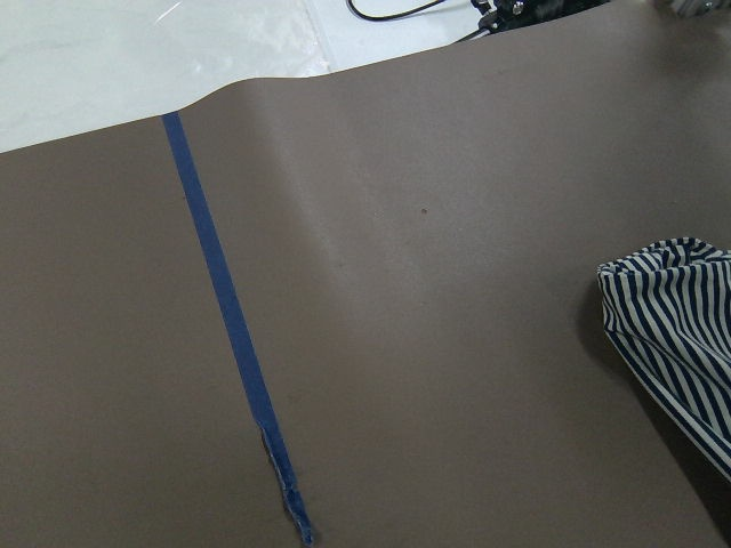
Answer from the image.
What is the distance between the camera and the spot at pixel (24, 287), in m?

Maybe 0.276 m.

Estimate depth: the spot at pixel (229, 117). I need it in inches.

Looks like 12.9 in.

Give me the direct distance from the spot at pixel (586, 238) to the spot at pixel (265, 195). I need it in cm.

Approximately 18.9 cm.

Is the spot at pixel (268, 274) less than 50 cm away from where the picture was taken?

Yep

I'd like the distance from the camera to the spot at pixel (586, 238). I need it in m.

The spot at pixel (586, 238) sits about 0.312 m away.

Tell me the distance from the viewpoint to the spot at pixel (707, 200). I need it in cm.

Maybe 33.0 cm.

